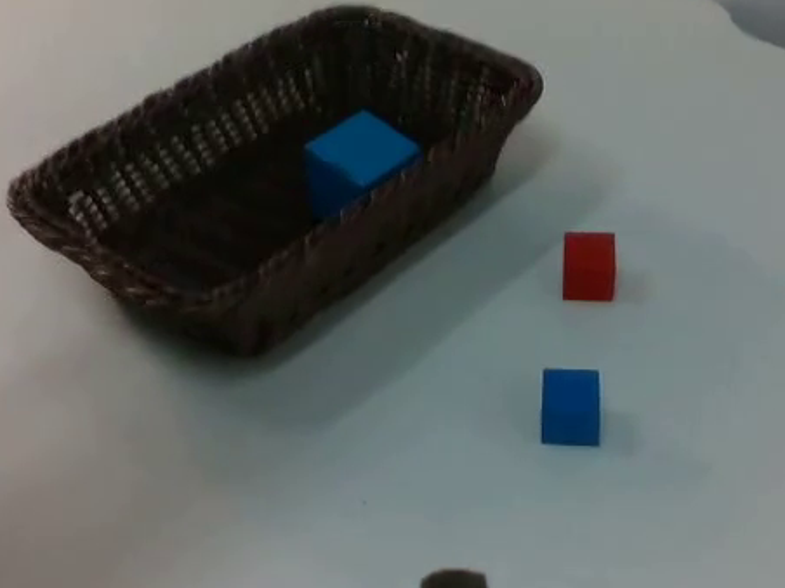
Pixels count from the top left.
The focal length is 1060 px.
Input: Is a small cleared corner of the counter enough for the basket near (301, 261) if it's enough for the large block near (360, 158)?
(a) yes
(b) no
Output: b
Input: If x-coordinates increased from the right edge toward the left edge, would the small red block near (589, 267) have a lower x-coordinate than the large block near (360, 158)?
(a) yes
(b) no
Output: a
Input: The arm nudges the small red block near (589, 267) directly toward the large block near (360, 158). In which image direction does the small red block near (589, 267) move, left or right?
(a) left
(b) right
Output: a
